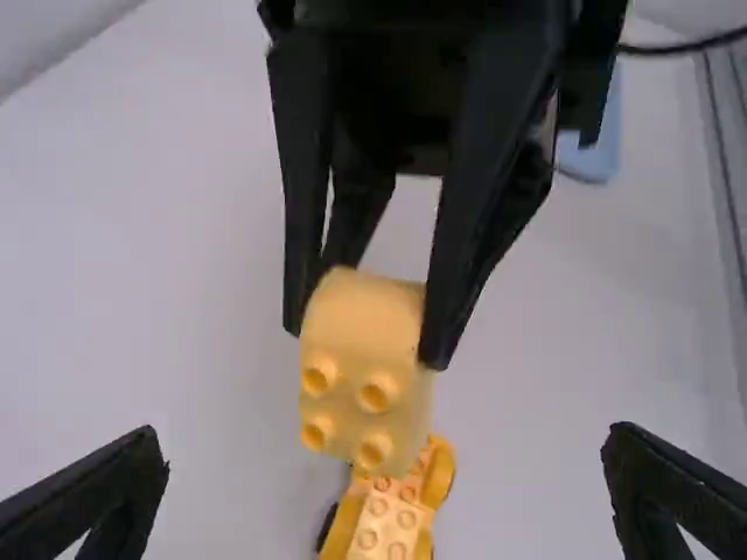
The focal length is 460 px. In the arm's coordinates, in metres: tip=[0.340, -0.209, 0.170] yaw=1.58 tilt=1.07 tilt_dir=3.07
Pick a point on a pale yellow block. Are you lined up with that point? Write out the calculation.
Pale yellow block: at (364, 403)
Going straight down, the gripper lands at: (374, 471)
Offset right in the picture ≈ -0.004 m
Offset up in the picture ≈ 0.013 m
Picture right, in the arm's axes = (cos(yaw), sin(yaw)) = (cos(1.58), sin(1.58)) = (-0.009, 1.000)
Picture up, in the arm's axes = (-sin(yaw), cos(yaw)) = (-1.000, -0.009)
Move = offset right × picture right + offset up × picture up = -0.004 × (-0.009, 1.000) + 0.013 × (-1.000, -0.009) = (-0.013, -0.004) m
Target = tip + move = (0.340, -0.209) + (-0.013, -0.004) = (0.327, -0.213) m
Length of the move = √((-0.013)² + (-0.004)²) = 0.014 m
Lined up (within 0.02 m)? 0.014 < 0.02, so yes
